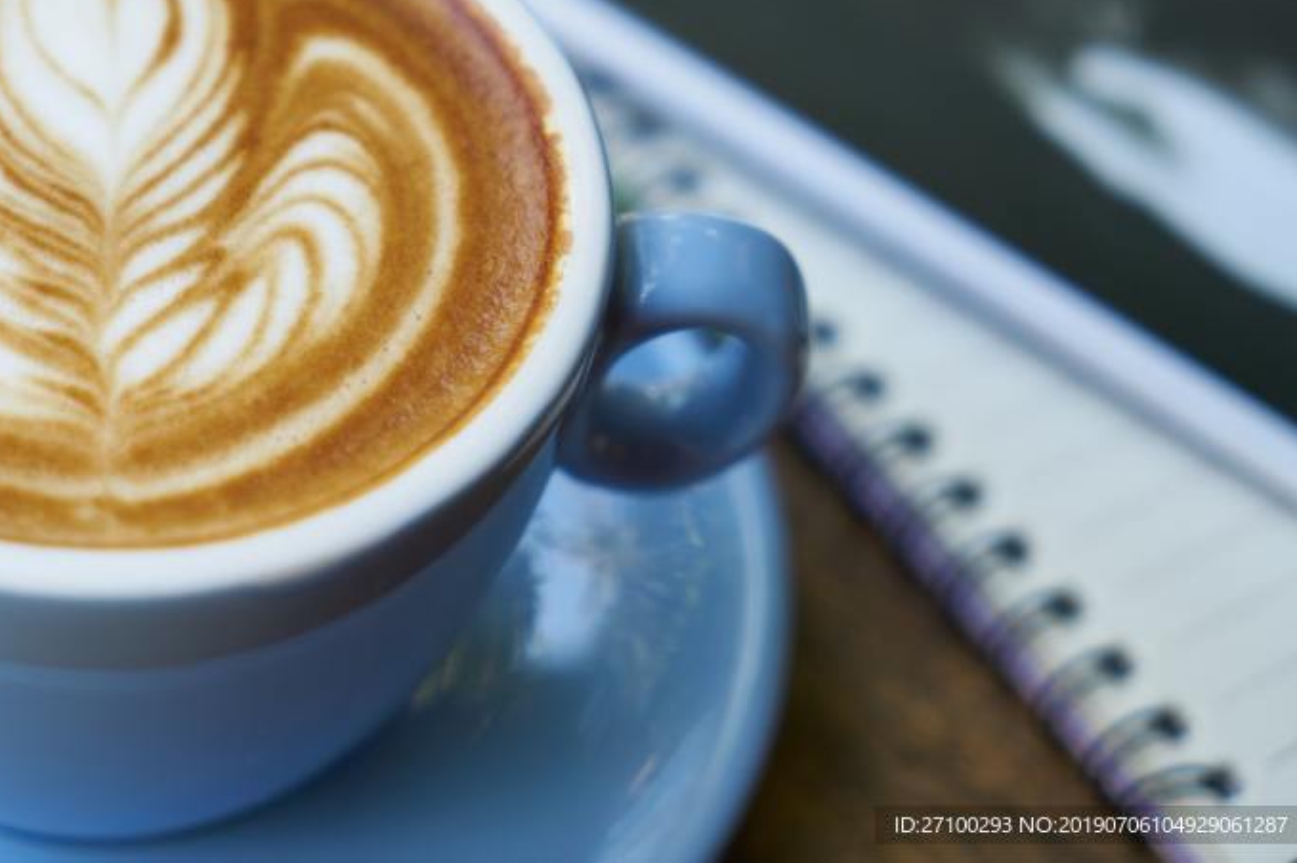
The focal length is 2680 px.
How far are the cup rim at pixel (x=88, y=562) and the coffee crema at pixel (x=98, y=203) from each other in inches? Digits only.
1.8
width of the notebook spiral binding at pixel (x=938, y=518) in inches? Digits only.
0.5
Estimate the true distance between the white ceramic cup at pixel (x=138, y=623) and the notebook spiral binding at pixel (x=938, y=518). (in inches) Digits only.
4.7
